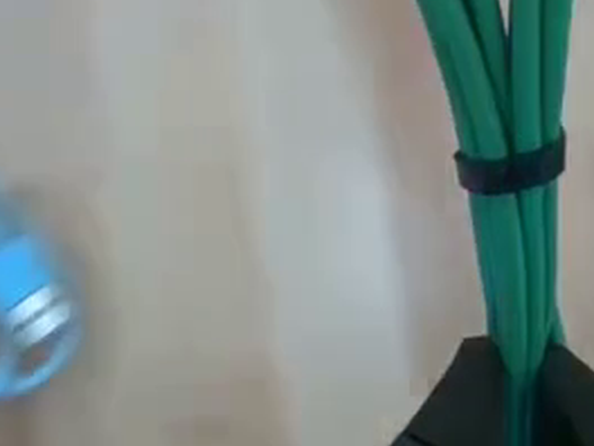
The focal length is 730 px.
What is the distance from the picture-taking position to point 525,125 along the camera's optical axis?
0.085m

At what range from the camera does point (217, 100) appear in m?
0.258

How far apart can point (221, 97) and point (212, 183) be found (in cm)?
3.0

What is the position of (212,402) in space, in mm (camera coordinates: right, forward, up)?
(-25, 235, -56)

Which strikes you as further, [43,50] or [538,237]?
[43,50]

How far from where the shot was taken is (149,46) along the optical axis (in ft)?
0.858

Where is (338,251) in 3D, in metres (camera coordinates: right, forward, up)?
(0.015, 0.248, -0.010)

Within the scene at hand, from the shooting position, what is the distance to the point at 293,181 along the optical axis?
0.253 meters

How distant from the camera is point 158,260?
24.4 centimetres

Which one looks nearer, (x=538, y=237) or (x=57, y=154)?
(x=538, y=237)

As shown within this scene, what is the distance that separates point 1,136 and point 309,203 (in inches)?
3.84

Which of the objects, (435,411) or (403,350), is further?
(403,350)

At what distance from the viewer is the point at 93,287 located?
24.1 centimetres

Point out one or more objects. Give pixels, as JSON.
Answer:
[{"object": "bundled green cable", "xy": [509, 86]}]

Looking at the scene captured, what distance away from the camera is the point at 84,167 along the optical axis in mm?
250

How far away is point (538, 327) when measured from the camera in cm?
9.0

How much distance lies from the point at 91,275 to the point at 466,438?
0.189 meters

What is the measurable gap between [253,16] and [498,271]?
19.7 cm
